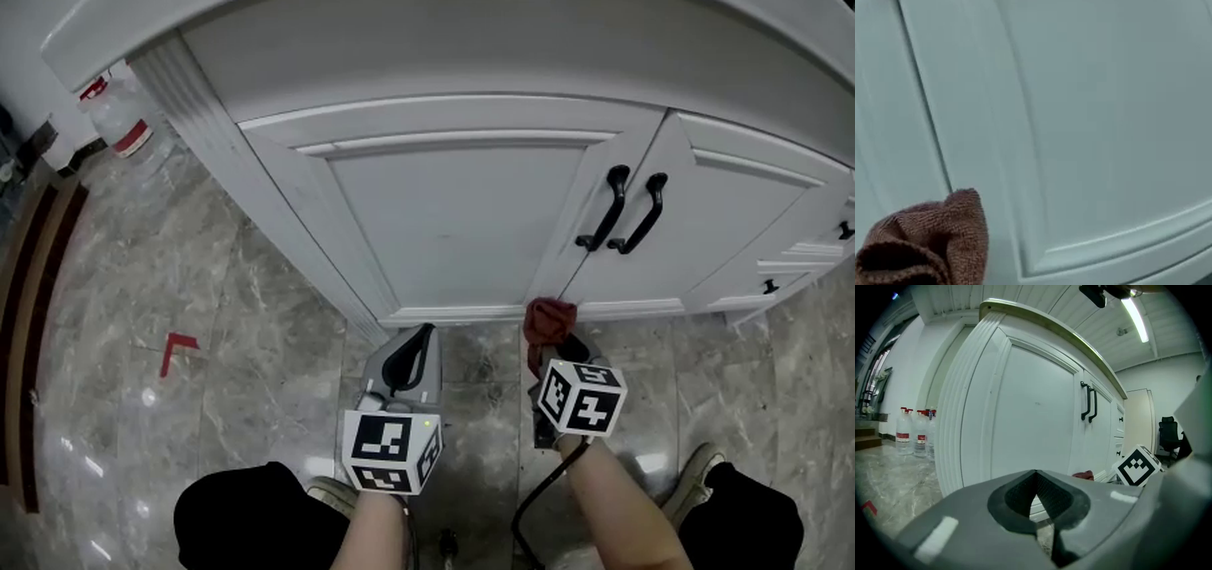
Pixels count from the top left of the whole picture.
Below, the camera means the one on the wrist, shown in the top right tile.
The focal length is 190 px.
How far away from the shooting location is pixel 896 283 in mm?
46

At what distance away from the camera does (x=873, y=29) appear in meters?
0.122

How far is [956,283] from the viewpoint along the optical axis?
6.2 centimetres

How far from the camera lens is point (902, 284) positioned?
0.157 feet

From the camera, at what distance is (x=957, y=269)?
6.5 centimetres

